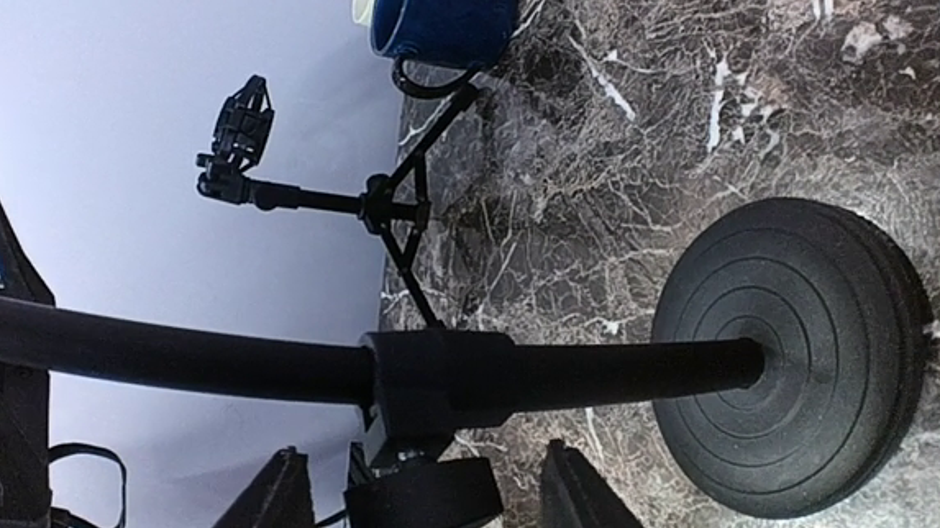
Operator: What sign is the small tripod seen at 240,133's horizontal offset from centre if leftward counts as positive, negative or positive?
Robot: positive
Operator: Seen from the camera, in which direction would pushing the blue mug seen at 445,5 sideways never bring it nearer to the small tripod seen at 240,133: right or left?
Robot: right
